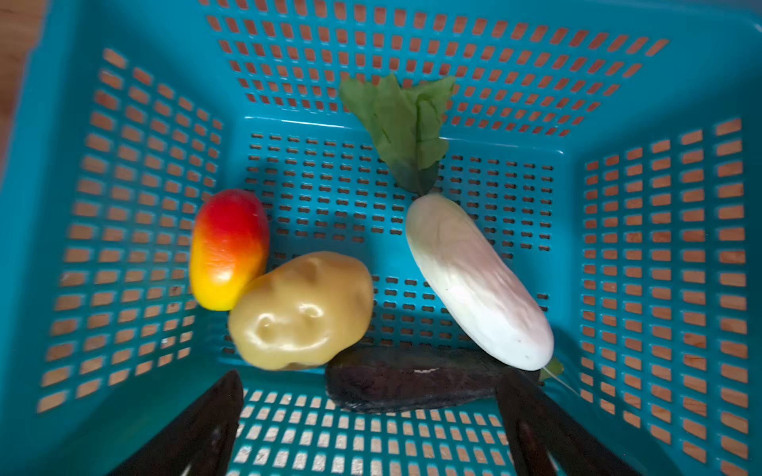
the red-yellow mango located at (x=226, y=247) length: 8 centimetres
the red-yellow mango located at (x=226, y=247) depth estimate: 17 centimetres
